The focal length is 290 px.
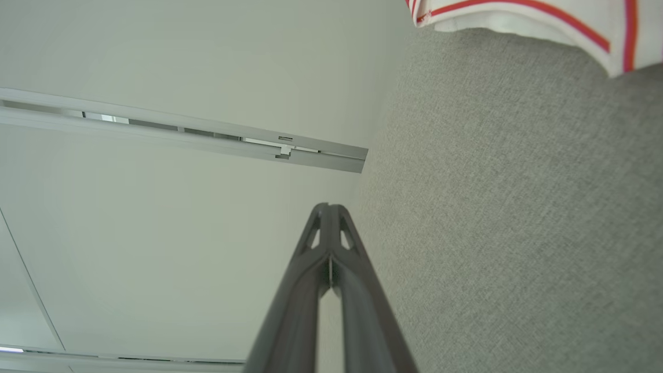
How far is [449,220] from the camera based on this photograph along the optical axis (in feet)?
0.718

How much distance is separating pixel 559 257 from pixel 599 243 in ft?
0.064

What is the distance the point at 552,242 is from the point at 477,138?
3.32 inches

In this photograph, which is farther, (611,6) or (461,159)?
(461,159)

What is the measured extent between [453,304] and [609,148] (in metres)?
0.132

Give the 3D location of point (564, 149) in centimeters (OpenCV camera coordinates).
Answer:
(11.5, -1.8, 14.3)

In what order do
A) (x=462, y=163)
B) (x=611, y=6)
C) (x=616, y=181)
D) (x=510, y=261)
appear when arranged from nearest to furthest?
(x=611, y=6) < (x=616, y=181) < (x=510, y=261) < (x=462, y=163)

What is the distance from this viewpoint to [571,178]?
139mm

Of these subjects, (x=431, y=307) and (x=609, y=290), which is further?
(x=431, y=307)

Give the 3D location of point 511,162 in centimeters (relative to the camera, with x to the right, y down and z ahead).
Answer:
(10.7, -1.4, 17.3)

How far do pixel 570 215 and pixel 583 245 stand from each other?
14 millimetres

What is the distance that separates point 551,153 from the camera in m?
0.150

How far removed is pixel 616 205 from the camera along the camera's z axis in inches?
4.70

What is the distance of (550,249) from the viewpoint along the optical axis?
0.144 meters

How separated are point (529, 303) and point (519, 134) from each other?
0.307 feet

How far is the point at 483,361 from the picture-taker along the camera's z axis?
173mm

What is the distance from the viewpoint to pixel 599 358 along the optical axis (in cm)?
11.7

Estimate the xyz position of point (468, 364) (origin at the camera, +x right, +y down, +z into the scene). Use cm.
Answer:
(8.8, 11.4, 18.5)

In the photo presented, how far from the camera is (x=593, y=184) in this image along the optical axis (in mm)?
129

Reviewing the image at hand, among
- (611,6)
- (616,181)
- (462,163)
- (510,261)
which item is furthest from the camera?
(462,163)

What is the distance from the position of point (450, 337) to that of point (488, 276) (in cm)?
5.8

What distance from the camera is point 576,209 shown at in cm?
13.4

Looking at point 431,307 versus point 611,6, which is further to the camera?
point 431,307
